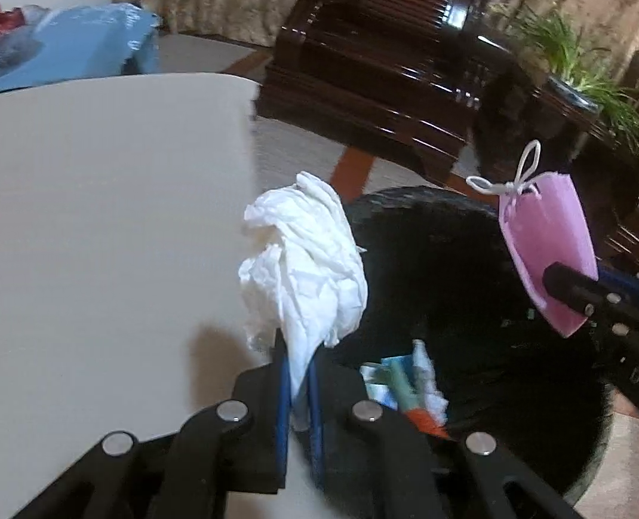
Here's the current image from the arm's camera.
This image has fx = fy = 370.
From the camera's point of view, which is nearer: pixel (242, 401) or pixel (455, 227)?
Pixel (242, 401)
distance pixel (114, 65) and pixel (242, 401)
Around 0.848 m
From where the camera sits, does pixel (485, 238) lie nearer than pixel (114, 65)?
Yes
